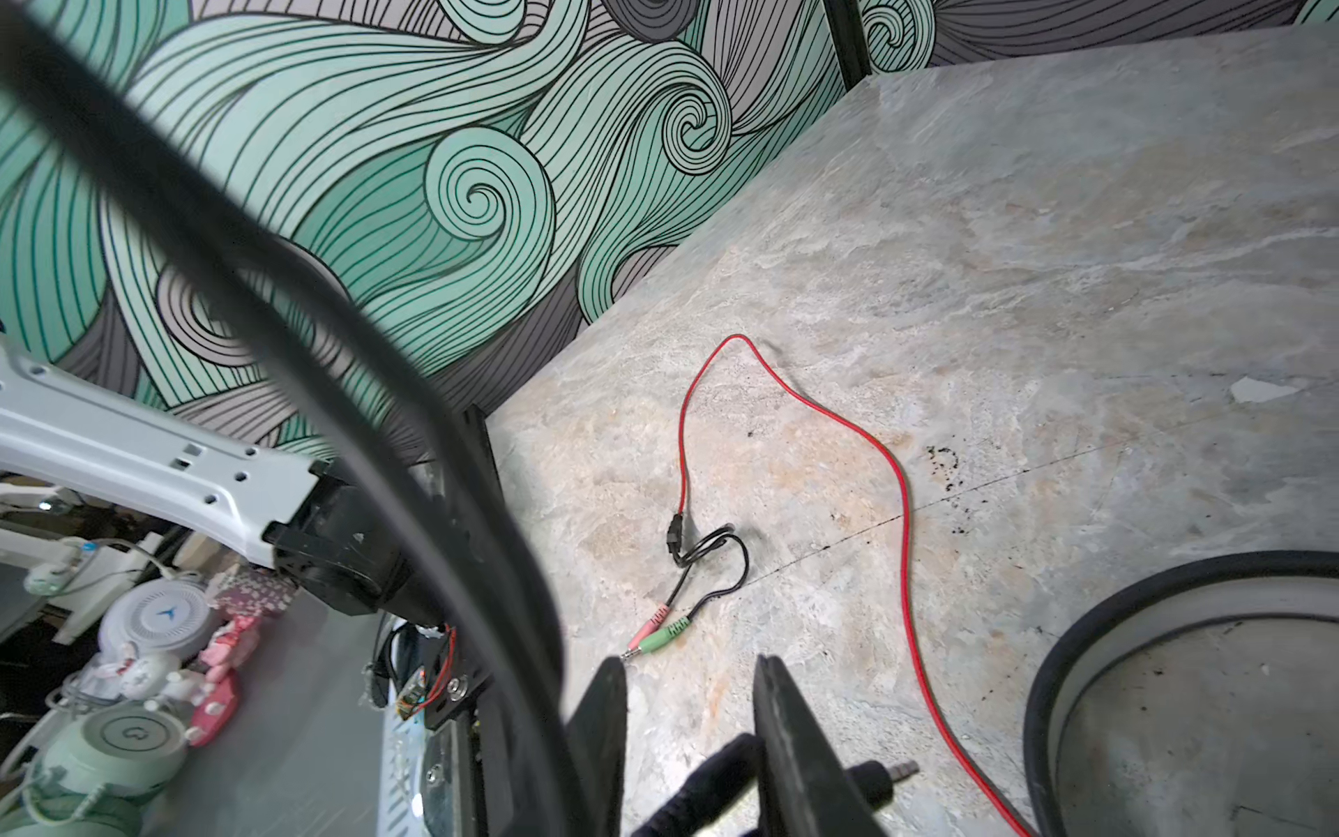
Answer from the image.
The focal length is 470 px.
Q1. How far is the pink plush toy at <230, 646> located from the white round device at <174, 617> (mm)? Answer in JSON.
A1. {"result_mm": 112}

